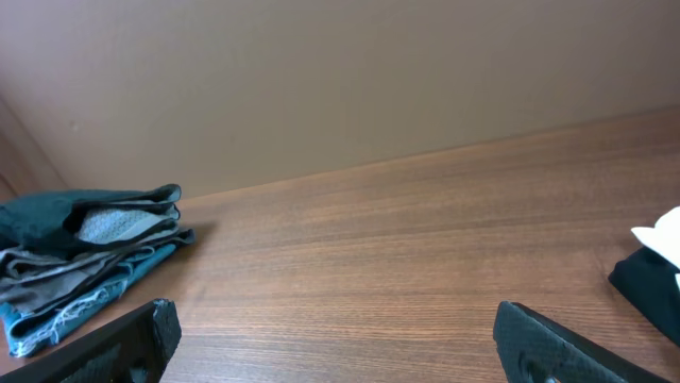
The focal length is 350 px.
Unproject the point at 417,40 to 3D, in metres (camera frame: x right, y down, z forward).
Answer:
(0.119, -0.221, 0.508)

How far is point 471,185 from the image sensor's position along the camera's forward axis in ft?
1.532

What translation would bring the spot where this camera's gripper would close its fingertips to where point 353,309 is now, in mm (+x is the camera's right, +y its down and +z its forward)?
(17, 83, 248)

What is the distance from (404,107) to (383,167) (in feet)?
0.354

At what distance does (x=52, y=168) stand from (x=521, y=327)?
1116 millimetres

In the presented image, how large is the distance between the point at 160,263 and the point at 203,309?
0.193 meters

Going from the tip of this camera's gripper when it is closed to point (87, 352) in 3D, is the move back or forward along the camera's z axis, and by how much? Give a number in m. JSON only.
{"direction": "back", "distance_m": 0.032}

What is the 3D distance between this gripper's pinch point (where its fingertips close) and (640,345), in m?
0.257

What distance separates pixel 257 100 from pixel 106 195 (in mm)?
289

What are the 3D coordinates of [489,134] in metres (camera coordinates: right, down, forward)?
(0.247, -0.090, 0.557)

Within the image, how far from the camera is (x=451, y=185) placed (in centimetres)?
48.4

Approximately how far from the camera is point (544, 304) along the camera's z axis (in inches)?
11.02

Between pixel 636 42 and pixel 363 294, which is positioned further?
pixel 636 42

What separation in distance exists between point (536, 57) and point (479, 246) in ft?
0.992

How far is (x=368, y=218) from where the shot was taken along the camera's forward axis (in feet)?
1.579

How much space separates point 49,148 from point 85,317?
1.919 feet

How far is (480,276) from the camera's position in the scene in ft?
1.074

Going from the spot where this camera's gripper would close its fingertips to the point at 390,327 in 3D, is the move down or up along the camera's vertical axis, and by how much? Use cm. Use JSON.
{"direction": "down", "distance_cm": 8.8}

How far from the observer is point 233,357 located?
1.109 feet

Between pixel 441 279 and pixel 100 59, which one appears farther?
pixel 100 59

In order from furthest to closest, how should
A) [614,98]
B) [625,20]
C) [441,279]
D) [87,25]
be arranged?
1. [87,25]
2. [614,98]
3. [625,20]
4. [441,279]

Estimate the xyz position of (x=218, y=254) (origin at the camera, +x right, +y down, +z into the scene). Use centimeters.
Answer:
(-18.2, 9.9, 52.8)

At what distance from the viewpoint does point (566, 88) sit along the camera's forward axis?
0.494 m

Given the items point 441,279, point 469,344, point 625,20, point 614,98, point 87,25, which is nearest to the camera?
point 469,344

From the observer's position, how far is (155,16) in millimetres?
589

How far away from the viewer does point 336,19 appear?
1.707 feet

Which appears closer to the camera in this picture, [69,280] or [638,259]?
[638,259]
